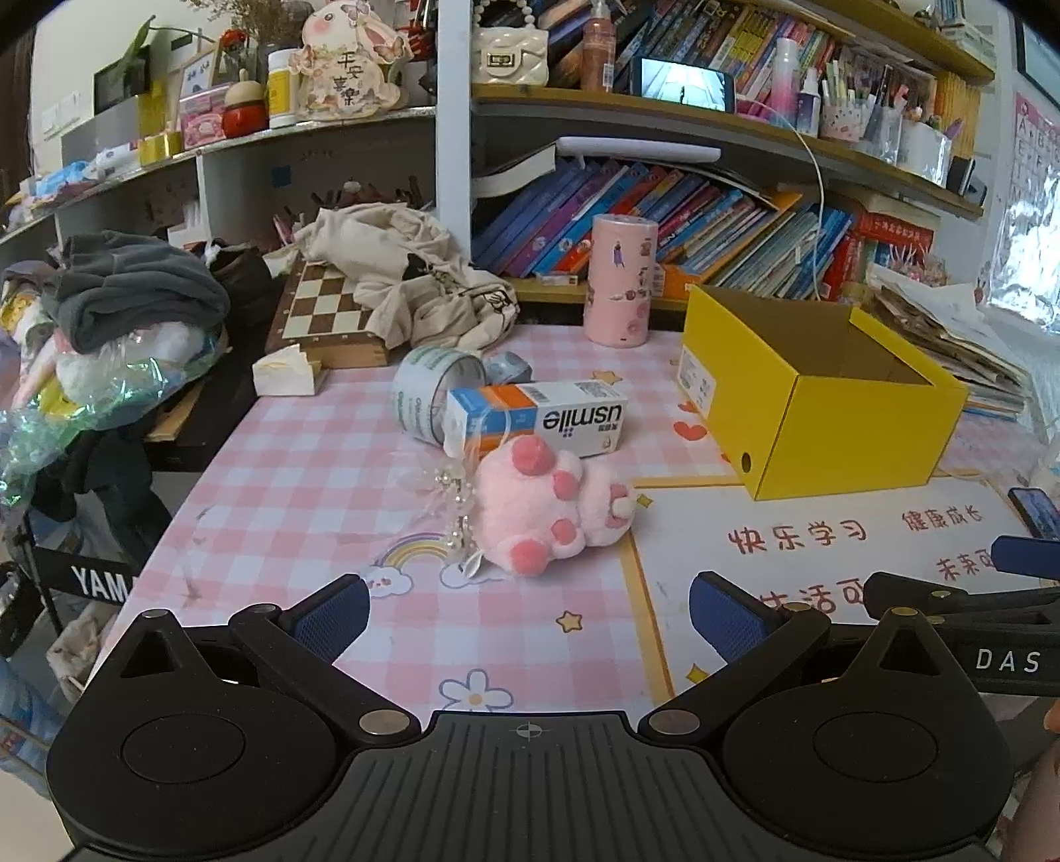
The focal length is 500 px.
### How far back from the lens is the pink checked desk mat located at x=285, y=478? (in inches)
I'd say 15.5 inches.

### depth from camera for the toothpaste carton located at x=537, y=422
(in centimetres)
37.6 centimetres or so.

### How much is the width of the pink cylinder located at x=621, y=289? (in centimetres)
I'd put it at 8.0 centimetres.

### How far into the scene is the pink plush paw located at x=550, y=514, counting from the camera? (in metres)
The depth is 0.292 metres.

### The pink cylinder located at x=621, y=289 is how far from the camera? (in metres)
The camera is 0.581 metres from the pink cylinder located at x=621, y=289.

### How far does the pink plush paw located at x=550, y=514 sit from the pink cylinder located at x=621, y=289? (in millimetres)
About 390 millimetres, straight-line.

